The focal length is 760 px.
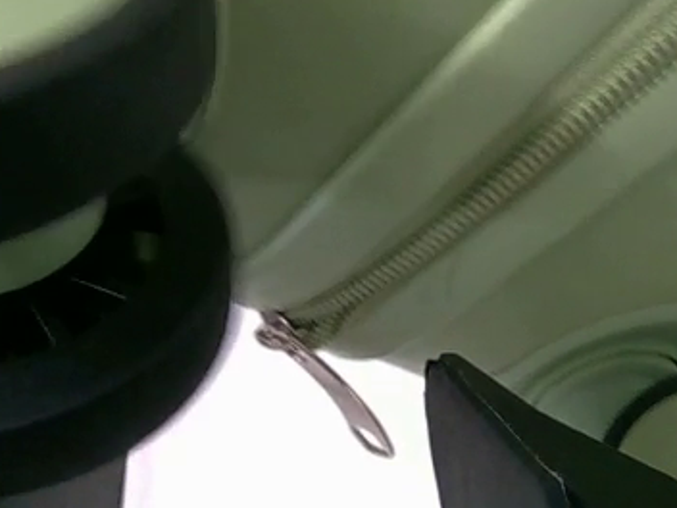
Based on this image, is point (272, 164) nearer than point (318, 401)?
Yes

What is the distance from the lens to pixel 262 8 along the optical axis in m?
0.113

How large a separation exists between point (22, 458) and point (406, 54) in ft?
0.271

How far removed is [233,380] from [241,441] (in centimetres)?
4.5

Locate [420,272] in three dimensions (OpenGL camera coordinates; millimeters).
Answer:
(15, -4, -147)

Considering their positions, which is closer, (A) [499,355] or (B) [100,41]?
(B) [100,41]

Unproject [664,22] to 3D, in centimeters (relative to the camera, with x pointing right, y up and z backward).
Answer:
(4.9, 3.5, -11.7)

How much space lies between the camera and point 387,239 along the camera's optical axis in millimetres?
142

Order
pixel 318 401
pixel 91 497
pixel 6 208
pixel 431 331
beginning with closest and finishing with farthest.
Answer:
1. pixel 6 208
2. pixel 91 497
3. pixel 431 331
4. pixel 318 401

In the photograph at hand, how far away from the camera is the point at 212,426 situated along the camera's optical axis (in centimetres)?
42.0

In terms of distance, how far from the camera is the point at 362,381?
1.094 ft

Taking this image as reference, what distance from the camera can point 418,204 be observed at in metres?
0.137

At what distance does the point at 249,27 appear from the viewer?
11.5cm

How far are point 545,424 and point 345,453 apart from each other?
227mm

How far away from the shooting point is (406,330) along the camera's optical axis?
0.160 m

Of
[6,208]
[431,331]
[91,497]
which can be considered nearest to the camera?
[6,208]

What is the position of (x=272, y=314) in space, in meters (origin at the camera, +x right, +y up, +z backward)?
(-0.014, -0.013, -0.161)

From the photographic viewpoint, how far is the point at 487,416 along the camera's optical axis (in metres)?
0.108

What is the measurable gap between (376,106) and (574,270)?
6.1 cm

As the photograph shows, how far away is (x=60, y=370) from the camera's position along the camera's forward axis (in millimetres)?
74

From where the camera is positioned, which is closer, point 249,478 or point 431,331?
point 431,331

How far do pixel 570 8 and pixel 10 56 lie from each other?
8.6 cm
